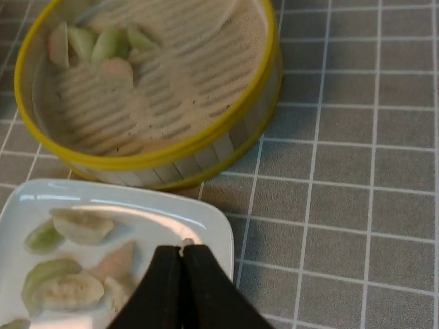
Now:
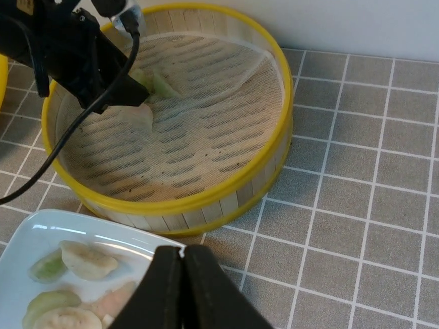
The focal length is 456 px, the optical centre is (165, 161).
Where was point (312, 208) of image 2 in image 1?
[313, 142]
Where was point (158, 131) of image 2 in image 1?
[140, 86]
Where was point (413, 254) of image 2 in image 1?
[427, 173]
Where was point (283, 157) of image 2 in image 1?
[275, 94]
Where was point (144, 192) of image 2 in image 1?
[133, 148]
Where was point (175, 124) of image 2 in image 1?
[158, 75]
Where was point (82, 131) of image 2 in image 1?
[61, 97]
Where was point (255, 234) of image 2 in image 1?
[255, 176]
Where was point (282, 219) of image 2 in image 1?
[282, 157]
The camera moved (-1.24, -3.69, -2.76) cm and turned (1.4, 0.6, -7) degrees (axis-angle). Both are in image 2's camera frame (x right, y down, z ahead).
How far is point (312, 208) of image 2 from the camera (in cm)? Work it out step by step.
Same point in image 1: (313, 142)
Lens distortion: small
Corrected for the turn = (313, 142) rotated by (-1.4, -0.6, 7) degrees = (308, 171)
Shift in y = 171 - 208 = -37 px
Pixels from centre = 171 - 161 = 10 px
Depth = (focal length × move down - pixels from centre × move ahead) / shift = (456 × (-3.69) - 10 × (-2.76)) / (-37) = (-1682.64 - (-27.6)) / (-37) = -1655.04 / (-37) = 44.7 cm
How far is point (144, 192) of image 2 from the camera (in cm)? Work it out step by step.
Same point in image 1: (133, 148)
Lens distortion: small
Corrected for the turn = (133, 148) rotated by (-1.4, -0.6, 7) degrees = (129, 155)
Shift in y = 155 - 192 = -37 px
Pixels from centre = 155 - 161 = -6 px
Depth = (focal length × move down - pixels from centre × move ahead) / shift = (456 × (-3.69) - (-6) × (-2.76)) / (-37) = (-1682.64 - 16.56) / (-37) = -1699.2 / (-37) = 45.9 cm
